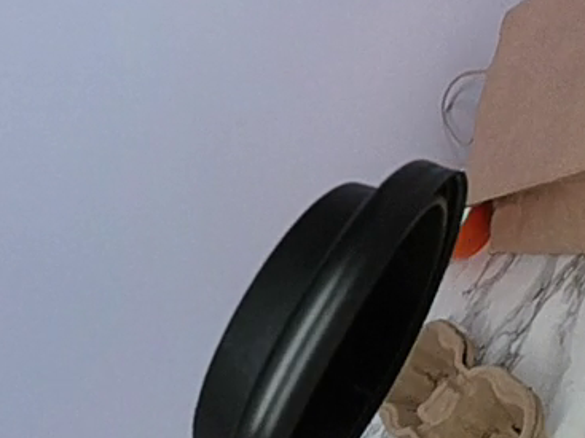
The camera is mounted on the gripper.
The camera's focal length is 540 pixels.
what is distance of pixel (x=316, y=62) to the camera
Around 0.631 meters.
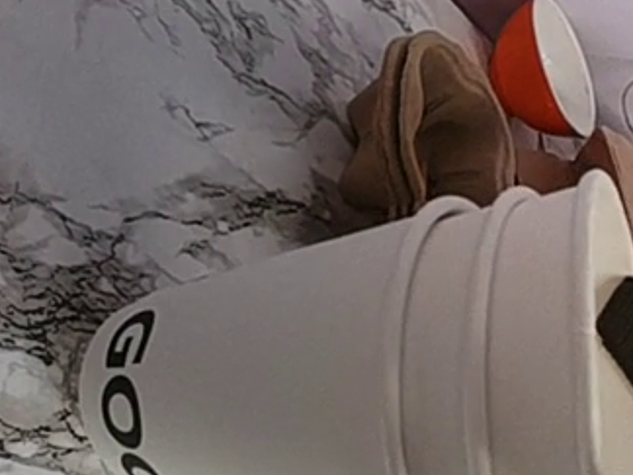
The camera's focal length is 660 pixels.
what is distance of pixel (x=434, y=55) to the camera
Around 0.318 meters.
